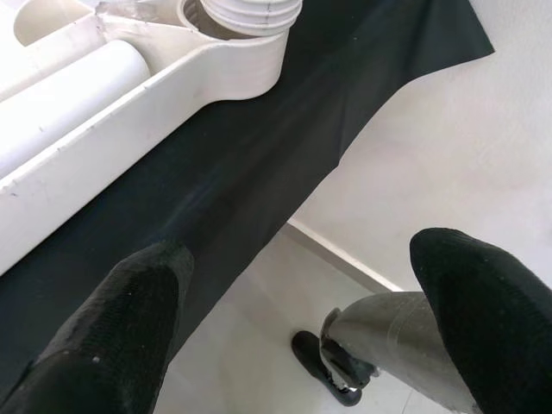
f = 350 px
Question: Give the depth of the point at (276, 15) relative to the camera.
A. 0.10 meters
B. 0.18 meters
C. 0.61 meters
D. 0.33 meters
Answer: B.

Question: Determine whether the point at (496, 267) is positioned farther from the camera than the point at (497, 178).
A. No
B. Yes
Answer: A.

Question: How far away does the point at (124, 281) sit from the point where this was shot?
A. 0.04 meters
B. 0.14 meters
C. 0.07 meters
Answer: C.

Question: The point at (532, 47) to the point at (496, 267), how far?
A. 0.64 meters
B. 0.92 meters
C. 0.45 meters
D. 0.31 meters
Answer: C.

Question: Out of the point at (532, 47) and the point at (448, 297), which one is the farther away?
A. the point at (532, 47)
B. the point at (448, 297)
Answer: A.

